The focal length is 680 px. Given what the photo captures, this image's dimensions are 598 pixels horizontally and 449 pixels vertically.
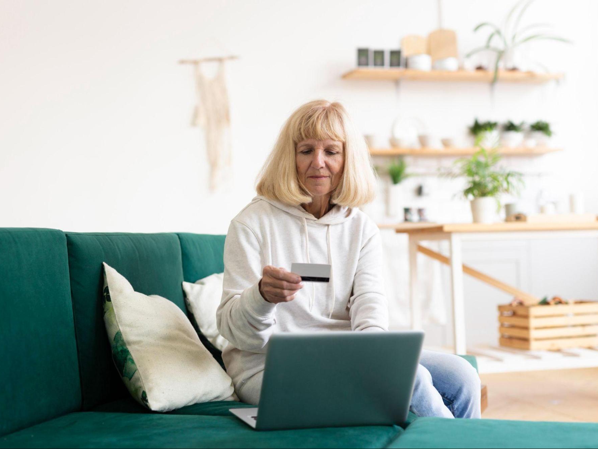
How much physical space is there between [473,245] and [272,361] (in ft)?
12.1

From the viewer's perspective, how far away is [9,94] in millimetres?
4245

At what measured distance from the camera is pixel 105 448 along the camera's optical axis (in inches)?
46.5

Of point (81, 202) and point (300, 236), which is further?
point (81, 202)

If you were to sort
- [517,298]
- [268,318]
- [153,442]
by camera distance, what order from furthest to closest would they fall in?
1. [517,298]
2. [268,318]
3. [153,442]

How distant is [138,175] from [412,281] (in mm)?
1947

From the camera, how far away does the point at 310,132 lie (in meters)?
1.74

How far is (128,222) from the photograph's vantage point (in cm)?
437

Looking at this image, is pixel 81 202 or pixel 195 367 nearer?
pixel 195 367

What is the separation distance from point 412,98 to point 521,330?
2.05 meters

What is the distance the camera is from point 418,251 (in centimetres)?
361

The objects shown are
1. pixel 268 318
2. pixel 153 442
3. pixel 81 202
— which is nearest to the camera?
pixel 153 442

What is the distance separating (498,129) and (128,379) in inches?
150

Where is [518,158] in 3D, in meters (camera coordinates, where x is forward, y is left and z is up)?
(4.84, -1.56, 0.47)

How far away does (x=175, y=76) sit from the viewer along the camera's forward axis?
4451 mm

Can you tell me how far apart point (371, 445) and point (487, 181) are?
7.39 feet

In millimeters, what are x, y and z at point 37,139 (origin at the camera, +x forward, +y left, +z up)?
(4273, 1623, 526)

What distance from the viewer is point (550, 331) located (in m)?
3.18

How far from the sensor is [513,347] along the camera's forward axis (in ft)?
10.8

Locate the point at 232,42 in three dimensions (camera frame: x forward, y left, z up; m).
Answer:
(4.53, 0.44, 1.20)

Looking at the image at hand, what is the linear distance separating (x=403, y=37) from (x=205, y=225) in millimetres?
1851

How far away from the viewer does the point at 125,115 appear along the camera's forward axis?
4.40 metres
